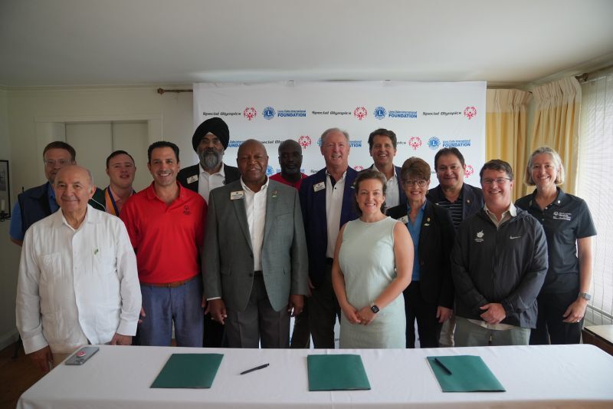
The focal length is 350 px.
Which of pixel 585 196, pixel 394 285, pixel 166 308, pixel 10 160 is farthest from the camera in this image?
pixel 10 160

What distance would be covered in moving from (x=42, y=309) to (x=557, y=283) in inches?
121

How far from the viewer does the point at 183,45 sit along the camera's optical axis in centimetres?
294

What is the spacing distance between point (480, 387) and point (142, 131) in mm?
4511

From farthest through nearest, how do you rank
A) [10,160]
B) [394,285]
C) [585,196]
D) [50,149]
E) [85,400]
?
[10,160]
[585,196]
[50,149]
[394,285]
[85,400]

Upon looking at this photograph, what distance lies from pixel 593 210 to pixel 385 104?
2364 millimetres

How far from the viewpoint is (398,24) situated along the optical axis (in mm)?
2541

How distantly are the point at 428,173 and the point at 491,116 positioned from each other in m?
2.81

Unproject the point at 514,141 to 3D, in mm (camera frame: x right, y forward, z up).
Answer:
(2601, 4316, 785)

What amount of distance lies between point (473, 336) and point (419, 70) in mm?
2809

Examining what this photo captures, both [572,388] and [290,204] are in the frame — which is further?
[290,204]

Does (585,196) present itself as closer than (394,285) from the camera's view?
No

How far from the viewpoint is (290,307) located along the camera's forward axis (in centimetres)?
230

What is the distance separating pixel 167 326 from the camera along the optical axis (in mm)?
2232

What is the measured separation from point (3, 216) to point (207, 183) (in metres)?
2.94

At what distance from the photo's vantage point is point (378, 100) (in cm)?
394

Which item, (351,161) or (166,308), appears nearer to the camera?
(166,308)

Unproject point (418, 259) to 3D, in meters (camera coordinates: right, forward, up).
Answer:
(0.71, 2.19, -0.35)

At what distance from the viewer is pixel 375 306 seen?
1843 millimetres

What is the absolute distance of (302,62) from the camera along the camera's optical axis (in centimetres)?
341

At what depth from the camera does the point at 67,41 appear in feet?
9.16

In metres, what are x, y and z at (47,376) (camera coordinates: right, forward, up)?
(-1.01, 1.34, -0.67)

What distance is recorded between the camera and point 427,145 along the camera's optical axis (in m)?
4.00
